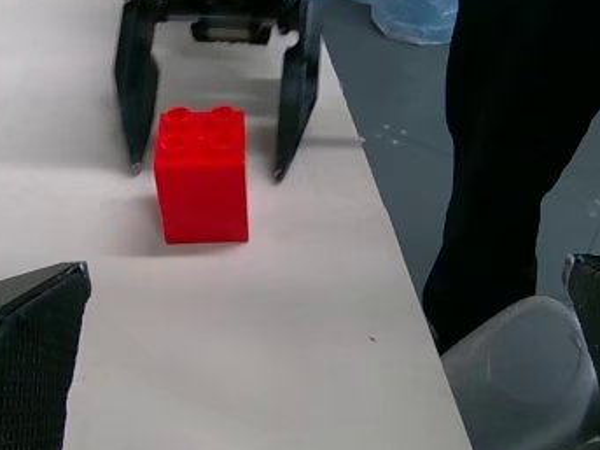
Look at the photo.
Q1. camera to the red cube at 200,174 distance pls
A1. 221 millimetres.

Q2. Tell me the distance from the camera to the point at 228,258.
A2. 236 millimetres.

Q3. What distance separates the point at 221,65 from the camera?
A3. 324 millimetres.

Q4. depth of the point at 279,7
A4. 285 millimetres.

